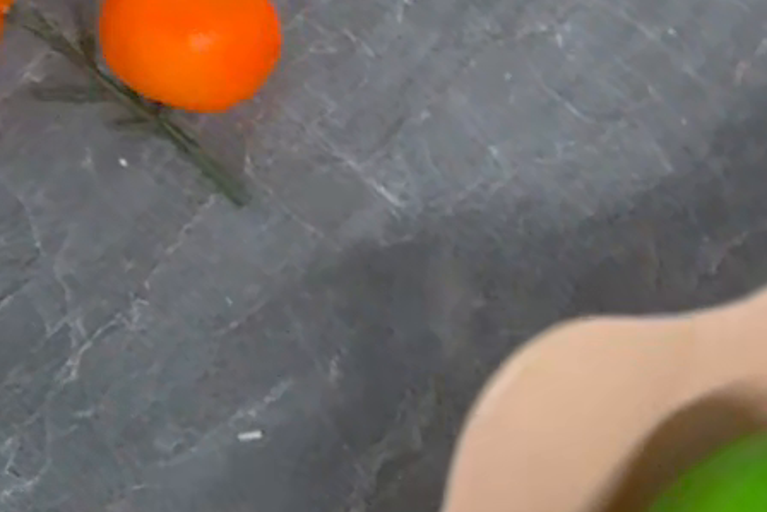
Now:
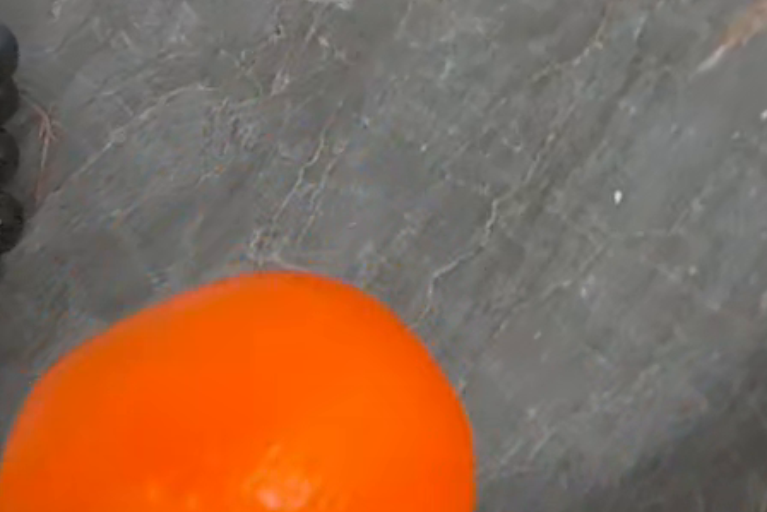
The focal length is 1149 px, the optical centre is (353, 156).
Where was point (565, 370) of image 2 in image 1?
[532, 113]
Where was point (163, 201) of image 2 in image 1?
out of view
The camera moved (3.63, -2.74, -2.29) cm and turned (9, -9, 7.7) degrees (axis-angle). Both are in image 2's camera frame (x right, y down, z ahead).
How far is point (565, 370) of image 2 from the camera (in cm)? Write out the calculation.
Same point in image 1: (532, 113)
Lens distortion: small, but non-square pixels can throw off triangulation
Depth by eye ≈ 30.6 cm
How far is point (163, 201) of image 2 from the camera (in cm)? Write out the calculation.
Same point in image 1: out of view, so can't triangulate
Depth by eye ≈ 35.2 cm
